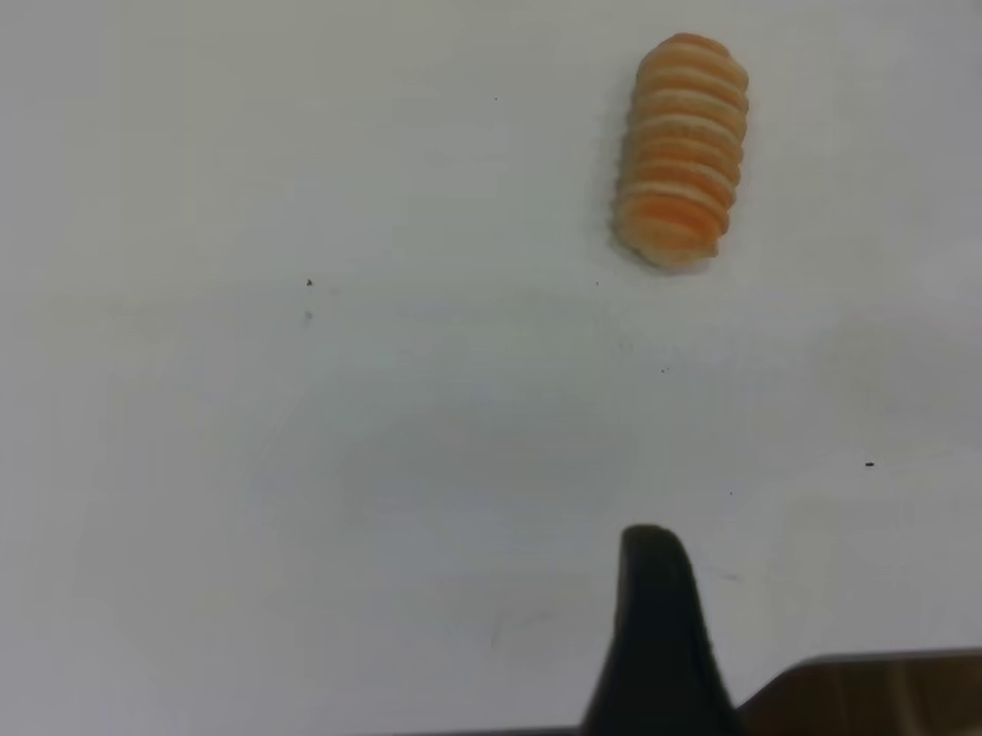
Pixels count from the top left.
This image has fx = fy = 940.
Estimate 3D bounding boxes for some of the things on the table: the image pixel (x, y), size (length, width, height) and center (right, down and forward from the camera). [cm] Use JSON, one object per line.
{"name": "orange striped bread roll", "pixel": [683, 155], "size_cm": [14.0, 6.1, 3.8], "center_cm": [10.5, -11.9, 51.9]}

